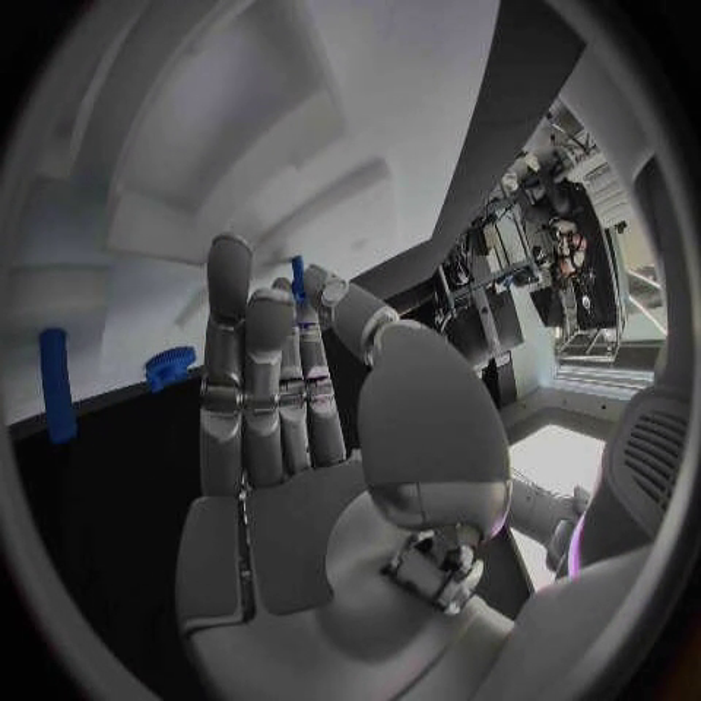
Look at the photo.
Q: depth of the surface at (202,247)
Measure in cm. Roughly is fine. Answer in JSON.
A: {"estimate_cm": 8}
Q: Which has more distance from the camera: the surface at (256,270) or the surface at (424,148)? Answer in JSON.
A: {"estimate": "surface at (256,270)"}
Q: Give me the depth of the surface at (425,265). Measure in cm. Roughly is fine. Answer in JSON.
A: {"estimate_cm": 40}
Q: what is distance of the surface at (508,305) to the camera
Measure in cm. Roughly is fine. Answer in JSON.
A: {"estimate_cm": 103}
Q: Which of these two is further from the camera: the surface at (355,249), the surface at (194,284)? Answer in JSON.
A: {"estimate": "surface at (355,249)"}
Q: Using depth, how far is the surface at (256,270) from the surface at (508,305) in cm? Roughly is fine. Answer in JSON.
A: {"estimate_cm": 148}
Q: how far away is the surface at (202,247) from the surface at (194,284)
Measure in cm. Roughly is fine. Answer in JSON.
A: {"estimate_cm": 3}
